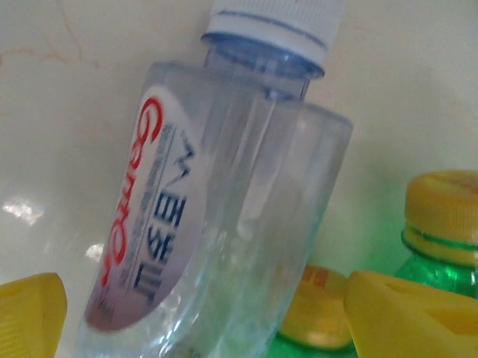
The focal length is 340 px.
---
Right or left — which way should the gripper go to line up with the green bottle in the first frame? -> right
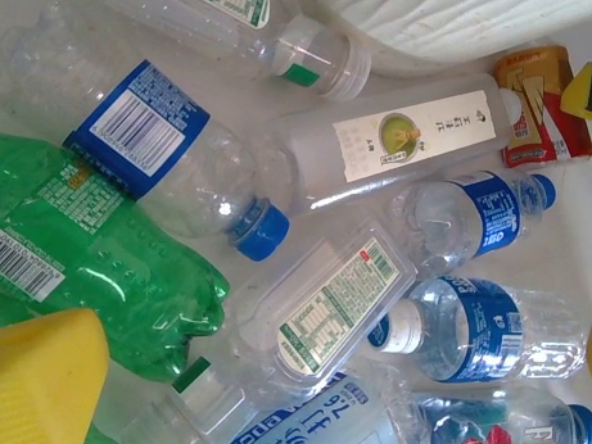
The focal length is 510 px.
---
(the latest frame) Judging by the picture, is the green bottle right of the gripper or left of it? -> left
